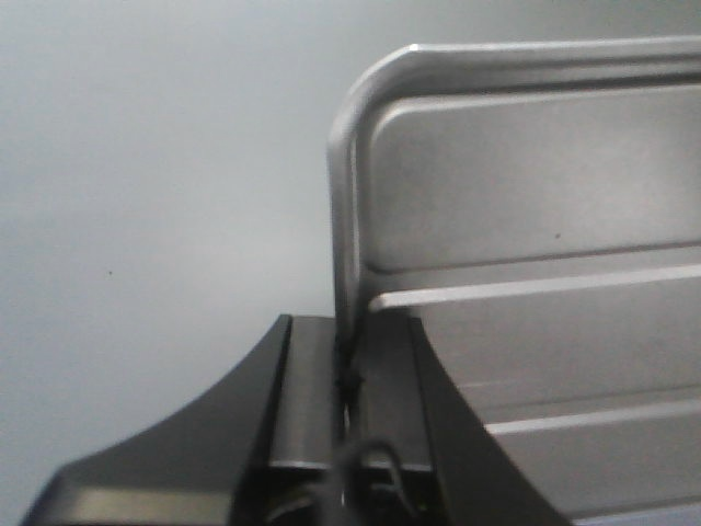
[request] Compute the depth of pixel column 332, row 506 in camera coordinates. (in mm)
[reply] The camera is 68 mm from pixel column 332, row 506.
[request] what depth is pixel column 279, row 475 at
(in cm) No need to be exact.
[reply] 8 cm or so.
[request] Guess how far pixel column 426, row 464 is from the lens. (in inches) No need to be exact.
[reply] Its depth is about 3 in.
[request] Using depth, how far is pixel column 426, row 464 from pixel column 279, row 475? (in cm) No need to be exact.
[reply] approx 2 cm
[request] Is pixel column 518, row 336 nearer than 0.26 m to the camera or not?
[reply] Yes.
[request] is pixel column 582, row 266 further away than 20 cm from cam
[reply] No.
